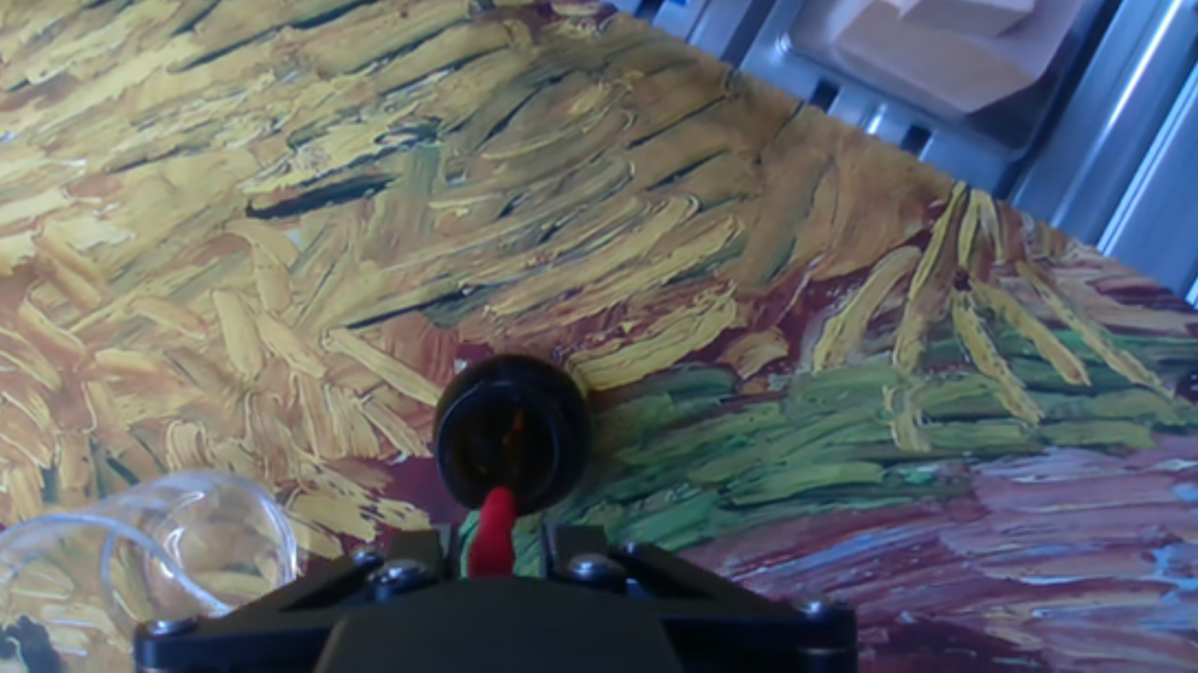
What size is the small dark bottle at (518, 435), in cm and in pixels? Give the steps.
Physical span ≈ 5.3 cm
Edge pixels: (435, 435), (591, 435)
Apparent span = 591 - 435 = 156 px
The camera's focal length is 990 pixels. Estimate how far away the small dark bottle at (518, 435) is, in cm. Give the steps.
Depth = focal length * physical span / apparent span = 990 * 5.3 / 156 = 33.6 cm
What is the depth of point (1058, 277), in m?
0.392
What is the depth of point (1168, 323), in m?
0.388
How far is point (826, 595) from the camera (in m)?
0.394
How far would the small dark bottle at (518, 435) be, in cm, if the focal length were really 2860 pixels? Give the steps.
Depth = focal length * physical span / apparent span = 2860 * 5.3 / 156 = 97.2 cm
